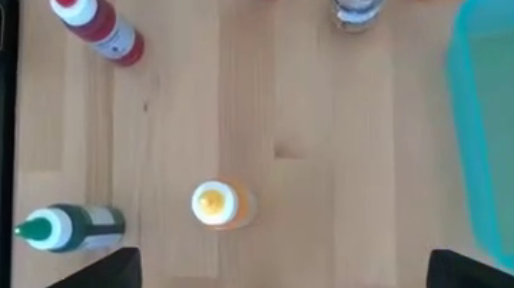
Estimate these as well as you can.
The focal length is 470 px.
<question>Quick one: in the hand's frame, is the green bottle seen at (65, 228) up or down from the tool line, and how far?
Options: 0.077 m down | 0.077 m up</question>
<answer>0.077 m down</answer>
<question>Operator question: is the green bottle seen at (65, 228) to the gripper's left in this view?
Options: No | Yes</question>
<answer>Yes</answer>
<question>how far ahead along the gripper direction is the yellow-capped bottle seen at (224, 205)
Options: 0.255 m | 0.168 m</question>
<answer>0.168 m</answer>
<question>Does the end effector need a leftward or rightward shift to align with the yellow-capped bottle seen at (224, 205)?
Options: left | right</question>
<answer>left</answer>
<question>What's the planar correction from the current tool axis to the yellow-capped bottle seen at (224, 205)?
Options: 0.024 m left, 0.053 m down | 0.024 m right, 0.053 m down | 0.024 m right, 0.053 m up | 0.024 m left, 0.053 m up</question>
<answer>0.024 m left, 0.053 m down</answer>
